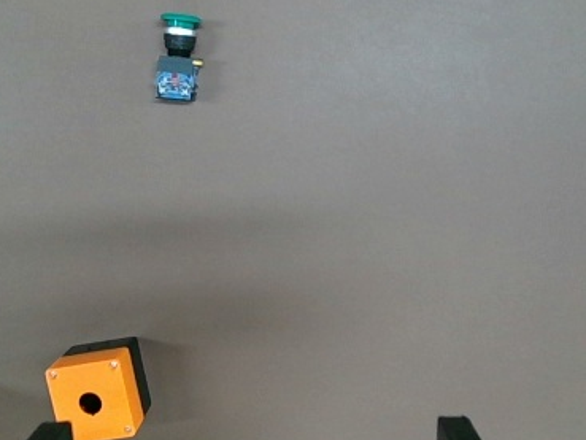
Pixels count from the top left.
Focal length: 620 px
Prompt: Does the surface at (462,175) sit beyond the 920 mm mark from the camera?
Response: no

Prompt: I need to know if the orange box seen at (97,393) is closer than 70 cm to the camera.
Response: yes

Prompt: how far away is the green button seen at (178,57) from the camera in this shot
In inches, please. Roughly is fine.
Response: 22 in

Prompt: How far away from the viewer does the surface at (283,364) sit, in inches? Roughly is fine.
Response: 25 in

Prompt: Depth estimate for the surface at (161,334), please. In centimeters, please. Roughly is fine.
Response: 64 cm

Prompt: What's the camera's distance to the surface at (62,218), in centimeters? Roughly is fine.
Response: 62 cm

